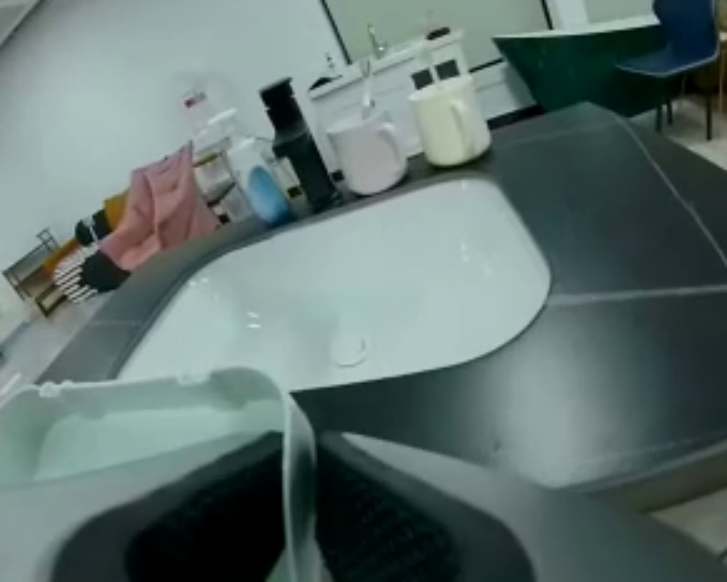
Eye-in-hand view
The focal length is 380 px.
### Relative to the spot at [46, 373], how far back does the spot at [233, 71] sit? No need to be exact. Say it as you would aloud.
Two hundred eleven centimetres.

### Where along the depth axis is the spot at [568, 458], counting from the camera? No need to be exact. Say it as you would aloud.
Sixteen centimetres.

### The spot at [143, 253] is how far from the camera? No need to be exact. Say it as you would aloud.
Two hundred centimetres.

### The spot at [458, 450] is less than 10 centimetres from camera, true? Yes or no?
No.

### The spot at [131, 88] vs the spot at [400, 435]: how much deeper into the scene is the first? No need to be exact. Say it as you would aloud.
Two hundred thirty-eight centimetres.

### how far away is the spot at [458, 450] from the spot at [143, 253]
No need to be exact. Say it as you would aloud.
Two hundred twenty-eight centimetres.

